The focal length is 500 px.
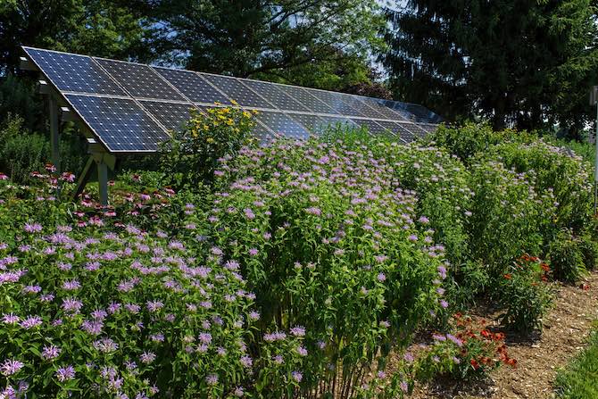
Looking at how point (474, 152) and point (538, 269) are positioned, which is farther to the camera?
point (474, 152)

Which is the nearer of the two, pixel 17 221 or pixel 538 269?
pixel 17 221

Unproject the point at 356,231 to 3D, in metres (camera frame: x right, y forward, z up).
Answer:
(0.37, 3.20, -0.20)

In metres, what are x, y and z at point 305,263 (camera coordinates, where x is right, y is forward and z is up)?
(0.04, 2.88, -0.37)

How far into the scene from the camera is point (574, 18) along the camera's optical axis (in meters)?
18.6

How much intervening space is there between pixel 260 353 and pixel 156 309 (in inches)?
40.3

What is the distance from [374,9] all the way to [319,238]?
70.4ft

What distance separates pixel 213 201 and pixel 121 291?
1.61 m

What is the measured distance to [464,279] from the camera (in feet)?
16.0

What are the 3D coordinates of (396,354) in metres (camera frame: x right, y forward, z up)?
(0.80, 4.11, -1.27)

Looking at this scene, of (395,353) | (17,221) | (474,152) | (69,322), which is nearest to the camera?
(69,322)

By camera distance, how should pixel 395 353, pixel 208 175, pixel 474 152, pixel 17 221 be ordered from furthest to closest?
pixel 474 152
pixel 208 175
pixel 395 353
pixel 17 221

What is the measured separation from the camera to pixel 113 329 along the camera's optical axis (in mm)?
2037

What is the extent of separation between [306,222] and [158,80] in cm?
539

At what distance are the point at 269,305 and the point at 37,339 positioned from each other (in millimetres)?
1381

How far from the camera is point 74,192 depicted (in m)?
6.25

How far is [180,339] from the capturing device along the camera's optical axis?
2.05m

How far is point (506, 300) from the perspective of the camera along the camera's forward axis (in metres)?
4.84

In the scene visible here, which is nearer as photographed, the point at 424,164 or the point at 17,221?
the point at 17,221

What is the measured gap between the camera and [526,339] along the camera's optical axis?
4.58m

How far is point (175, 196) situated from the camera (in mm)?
4332

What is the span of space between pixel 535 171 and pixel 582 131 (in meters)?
17.7

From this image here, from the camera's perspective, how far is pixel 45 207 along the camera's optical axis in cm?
383
